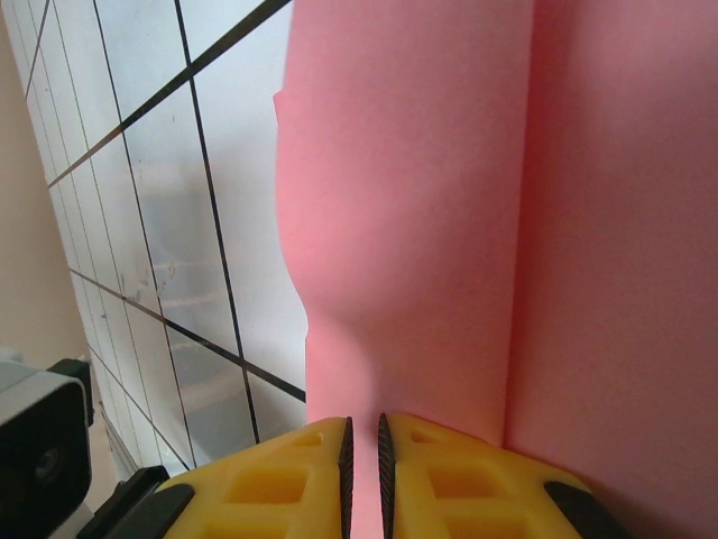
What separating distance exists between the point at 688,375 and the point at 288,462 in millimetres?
56

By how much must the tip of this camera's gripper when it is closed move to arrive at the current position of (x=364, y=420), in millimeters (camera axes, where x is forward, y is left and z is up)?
(8, 1, 1)

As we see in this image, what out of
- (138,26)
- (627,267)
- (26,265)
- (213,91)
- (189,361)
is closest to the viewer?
(627,267)

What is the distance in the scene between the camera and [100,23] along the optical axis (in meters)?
0.207

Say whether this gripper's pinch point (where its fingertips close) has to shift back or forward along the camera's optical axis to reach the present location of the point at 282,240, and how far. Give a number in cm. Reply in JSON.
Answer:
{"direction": "forward", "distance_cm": 2.0}

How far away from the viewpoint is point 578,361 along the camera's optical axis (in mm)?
61

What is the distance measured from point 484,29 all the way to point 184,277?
0.539 feet

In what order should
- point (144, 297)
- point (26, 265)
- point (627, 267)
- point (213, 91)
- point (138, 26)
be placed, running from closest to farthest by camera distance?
1. point (627, 267)
2. point (213, 91)
3. point (138, 26)
4. point (144, 297)
5. point (26, 265)

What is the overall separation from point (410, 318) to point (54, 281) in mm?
629

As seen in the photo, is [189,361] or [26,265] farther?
[26,265]

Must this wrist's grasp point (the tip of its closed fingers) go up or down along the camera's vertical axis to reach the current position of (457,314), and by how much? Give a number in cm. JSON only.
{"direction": "up", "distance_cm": 2.7}

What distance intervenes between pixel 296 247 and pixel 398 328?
0.036 meters

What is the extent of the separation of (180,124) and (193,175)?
0.062 ft

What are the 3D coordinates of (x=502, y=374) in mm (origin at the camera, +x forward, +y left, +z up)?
(72, -23, -16)

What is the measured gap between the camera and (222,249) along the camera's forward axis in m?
0.153

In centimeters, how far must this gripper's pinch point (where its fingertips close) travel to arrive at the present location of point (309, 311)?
3.4

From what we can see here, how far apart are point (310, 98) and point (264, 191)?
35 mm

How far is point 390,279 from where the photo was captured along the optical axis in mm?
85

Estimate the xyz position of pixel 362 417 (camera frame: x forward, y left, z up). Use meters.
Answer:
(0.101, -0.001, -0.032)

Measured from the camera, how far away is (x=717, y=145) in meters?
0.045

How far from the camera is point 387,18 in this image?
7.4 cm

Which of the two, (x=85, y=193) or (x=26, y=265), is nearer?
(x=85, y=193)

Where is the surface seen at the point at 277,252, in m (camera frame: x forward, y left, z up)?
(0.123, 0.022, 0.006)

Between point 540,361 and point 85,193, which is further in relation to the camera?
point 85,193

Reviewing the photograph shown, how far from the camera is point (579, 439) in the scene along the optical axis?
0.212 ft

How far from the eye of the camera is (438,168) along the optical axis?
73 millimetres

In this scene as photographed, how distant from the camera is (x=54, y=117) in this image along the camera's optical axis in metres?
0.377
